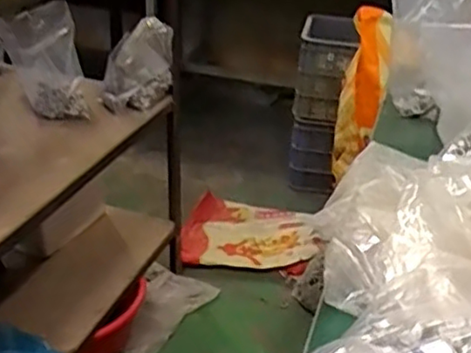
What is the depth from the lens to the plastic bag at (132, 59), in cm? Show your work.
Edge pixels: (144, 17), (144, 111)
Actual size across the view: about 21.4 cm
Size in the image = 111 - 17 = 94 px
Focal length: about 640 px
Depth = focal length * actual size / size in the image = 640 * 21.4 / 94 = 145.7 cm
